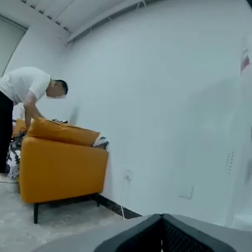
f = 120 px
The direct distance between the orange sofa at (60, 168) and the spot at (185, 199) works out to 87.0 cm.
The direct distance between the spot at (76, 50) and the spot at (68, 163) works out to 260.9 cm.
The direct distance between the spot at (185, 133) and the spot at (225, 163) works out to 33.1 cm.
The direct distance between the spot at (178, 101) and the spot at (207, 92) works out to 22.2 cm.
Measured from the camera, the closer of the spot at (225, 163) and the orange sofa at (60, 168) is the spot at (225, 163).
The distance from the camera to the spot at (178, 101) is 86.6 cm.
